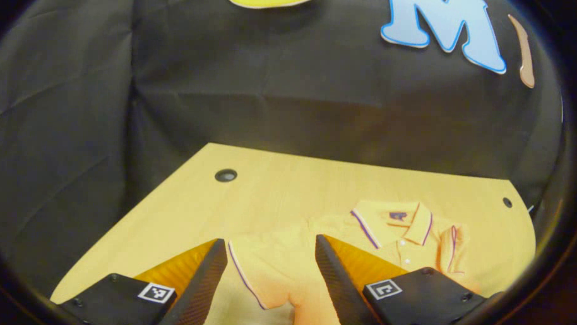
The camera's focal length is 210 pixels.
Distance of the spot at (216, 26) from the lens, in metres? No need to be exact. ~0.41 metres
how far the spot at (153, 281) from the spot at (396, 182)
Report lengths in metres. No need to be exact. ~0.54 metres
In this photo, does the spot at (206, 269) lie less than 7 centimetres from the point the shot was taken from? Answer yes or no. no
